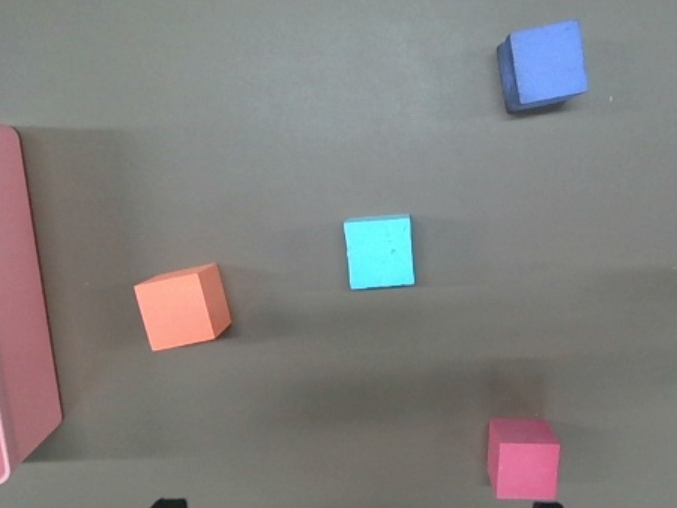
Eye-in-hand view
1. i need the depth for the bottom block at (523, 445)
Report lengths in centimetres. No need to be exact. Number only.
55
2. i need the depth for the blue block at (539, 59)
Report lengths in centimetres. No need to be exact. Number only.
48
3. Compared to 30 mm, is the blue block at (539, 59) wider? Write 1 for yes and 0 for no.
1
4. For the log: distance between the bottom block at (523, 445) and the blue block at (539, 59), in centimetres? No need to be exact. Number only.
35
